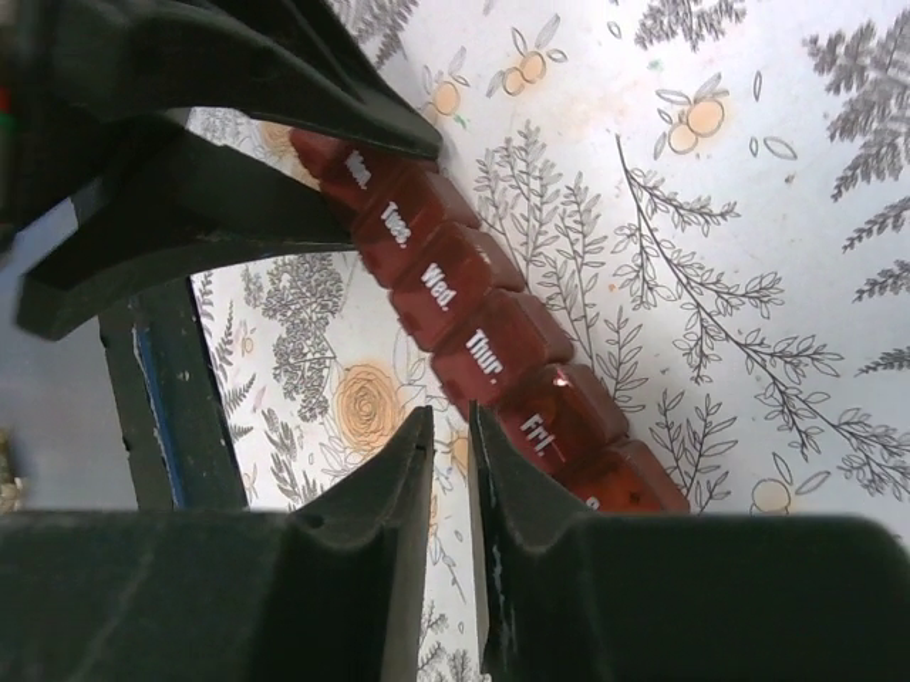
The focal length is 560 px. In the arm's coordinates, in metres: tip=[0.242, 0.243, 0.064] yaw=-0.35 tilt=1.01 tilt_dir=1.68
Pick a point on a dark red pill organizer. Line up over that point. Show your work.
Dark red pill organizer: at (501, 354)
Going straight down, the gripper lands at: (537, 403)
Error right in the picture: about 0.000 m
Error up in the picture: about 0.016 m
Picture right, in the arm's axes = (cos(yaw), sin(yaw)) = (cos(-0.35), sin(-0.35)) = (0.939, -0.343)
Picture up, in the arm's axes = (-sin(yaw), cos(yaw)) = (0.343, 0.939)
Move = error right * picture right + error up * picture up = 0.000 * (0.939, -0.343) + 0.016 * (0.343, 0.939) = (0.005, 0.015) m
New position = tip + move = (0.242, 0.243) + (0.005, 0.015) = (0.247, 0.258) m
Length of the move = sqrt(0.005^2 + 0.015^2) = 0.016 m
Already lined up (within 0.02 m)? 0.016 < 0.02, so yes
